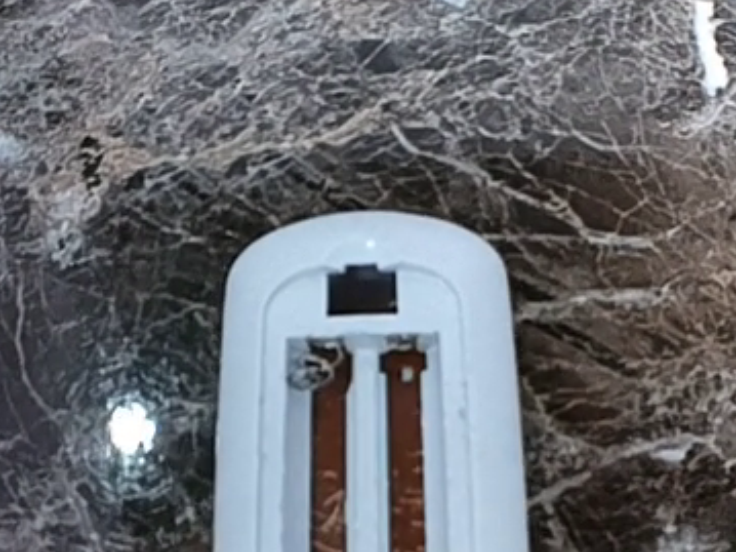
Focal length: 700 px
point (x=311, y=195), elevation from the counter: 0.0 cm
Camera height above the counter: 11.6 cm
